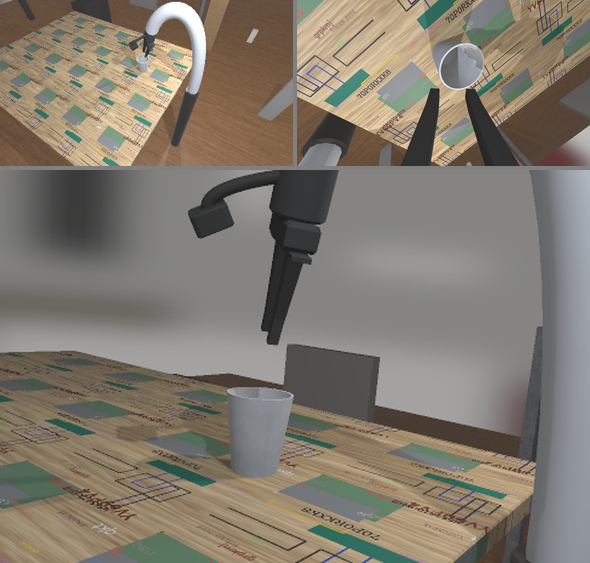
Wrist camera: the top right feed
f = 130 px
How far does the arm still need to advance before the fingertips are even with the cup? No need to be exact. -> Approx. 16 cm
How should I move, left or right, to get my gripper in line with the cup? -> Right
